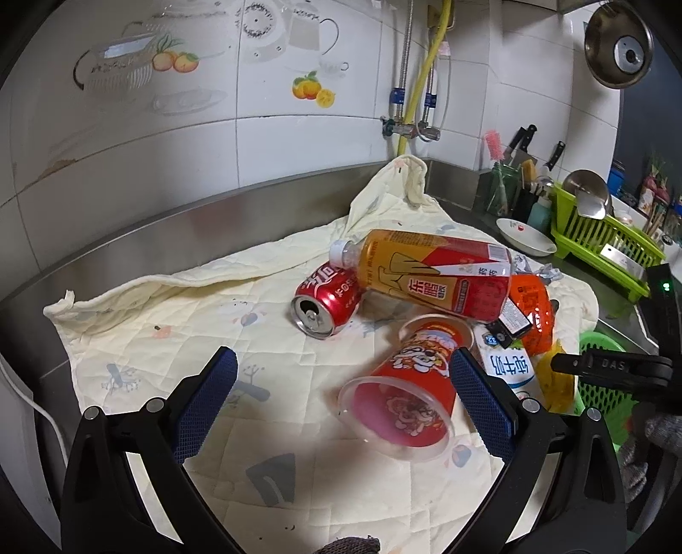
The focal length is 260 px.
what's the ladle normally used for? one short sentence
It's used for scooping and serving soup or other liquids.
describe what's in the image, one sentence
A gripper is over a pale quilted cloth on a kitchen counter, with a pile of drink containers and packaging on it and knives, a ladle and a green rack in the background.
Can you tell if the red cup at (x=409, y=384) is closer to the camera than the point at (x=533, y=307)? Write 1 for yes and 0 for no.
1
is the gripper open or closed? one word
Open
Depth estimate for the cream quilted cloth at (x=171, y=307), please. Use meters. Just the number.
0.288
